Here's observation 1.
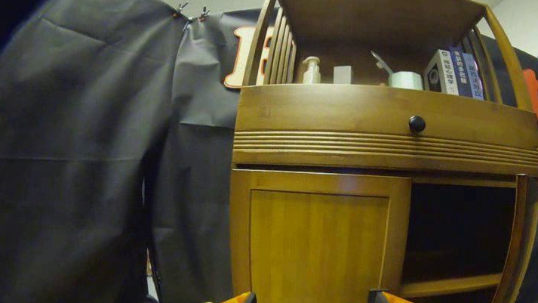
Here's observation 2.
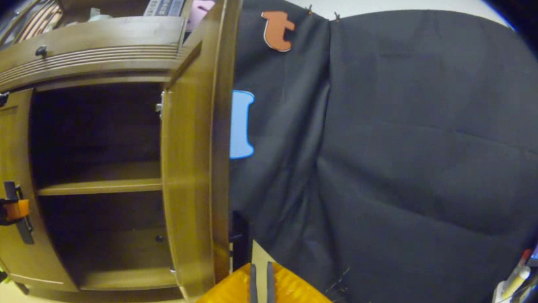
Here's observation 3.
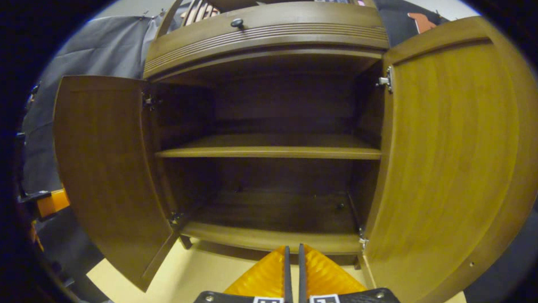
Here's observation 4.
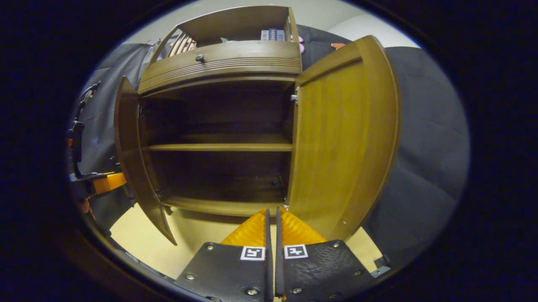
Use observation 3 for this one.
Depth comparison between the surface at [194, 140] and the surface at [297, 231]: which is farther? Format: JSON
{"value": "surface at [194, 140]"}
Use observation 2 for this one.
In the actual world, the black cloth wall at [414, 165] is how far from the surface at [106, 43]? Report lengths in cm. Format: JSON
{"value_cm": 94.7}
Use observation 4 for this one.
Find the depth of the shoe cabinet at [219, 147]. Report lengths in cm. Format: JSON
{"value_cm": 38.0}
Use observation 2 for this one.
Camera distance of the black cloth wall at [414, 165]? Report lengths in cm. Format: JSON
{"value_cm": 64.9}
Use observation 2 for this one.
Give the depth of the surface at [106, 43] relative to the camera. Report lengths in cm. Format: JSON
{"value_cm": 24.6}
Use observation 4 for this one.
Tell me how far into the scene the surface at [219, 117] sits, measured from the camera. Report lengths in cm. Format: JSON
{"value_cm": 62.7}
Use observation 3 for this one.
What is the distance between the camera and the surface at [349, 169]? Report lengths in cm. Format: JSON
{"value_cm": 64.9}
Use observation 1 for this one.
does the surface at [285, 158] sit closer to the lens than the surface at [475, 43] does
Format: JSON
{"value": true}
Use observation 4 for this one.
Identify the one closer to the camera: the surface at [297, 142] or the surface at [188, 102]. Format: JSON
{"value": "surface at [297, 142]"}
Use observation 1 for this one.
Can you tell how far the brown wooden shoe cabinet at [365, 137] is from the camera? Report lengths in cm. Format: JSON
{"value_cm": 31.0}
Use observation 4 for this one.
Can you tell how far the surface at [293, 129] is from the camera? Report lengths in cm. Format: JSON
{"value_cm": 37.5}
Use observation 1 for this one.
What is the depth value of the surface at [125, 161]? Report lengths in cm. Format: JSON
{"value_cm": 55.6}
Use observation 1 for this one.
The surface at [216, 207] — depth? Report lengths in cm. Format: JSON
{"value_cm": 71.6}
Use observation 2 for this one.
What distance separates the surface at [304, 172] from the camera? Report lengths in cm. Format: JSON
{"value_cm": 104.6}
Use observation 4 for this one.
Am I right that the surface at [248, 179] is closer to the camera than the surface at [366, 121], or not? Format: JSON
{"value": false}
